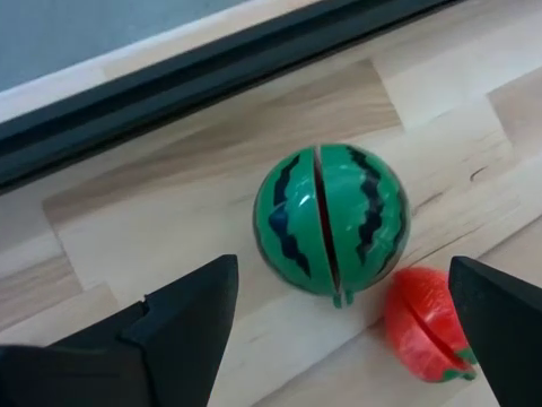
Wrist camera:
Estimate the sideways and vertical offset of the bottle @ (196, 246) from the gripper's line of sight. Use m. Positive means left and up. not in the image
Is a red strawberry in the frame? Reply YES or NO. YES
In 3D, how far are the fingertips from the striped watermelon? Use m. 0.018
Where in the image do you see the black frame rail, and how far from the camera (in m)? (174, 96), 0.157 m
